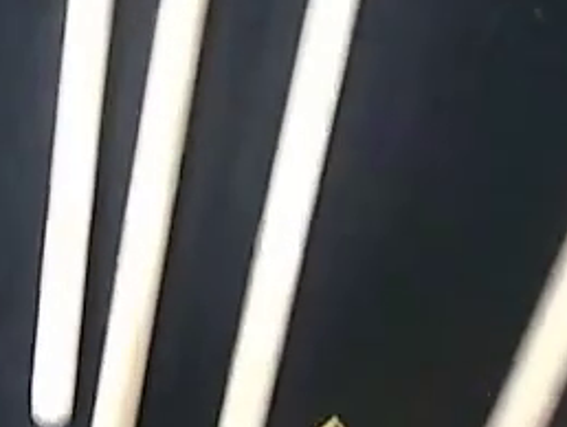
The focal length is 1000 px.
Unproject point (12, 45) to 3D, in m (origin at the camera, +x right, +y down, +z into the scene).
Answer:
(-0.035, -0.022, 0.128)

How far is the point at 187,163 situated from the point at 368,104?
0.080 feet

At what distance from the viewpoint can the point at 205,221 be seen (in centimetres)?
13.2

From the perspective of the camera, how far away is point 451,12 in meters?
0.14

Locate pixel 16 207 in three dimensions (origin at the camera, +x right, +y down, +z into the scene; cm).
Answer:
(-3.5, -0.1, 12.9)

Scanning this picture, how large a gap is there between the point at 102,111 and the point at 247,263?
2.8 centimetres

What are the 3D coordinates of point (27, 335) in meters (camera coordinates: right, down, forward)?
(-0.034, 0.016, 0.130)

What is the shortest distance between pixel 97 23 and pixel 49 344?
42 mm

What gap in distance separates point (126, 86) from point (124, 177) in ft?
0.04

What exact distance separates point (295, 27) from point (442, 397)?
0.05 m

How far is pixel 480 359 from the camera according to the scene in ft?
0.45

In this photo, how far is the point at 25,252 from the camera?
0.424ft

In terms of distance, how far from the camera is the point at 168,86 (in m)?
0.13

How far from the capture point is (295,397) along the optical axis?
0.443 feet

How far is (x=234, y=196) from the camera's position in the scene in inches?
5.23

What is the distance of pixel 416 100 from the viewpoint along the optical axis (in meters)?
0.14

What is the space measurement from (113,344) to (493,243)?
0.05 meters

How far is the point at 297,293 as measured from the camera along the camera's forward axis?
0.442 feet
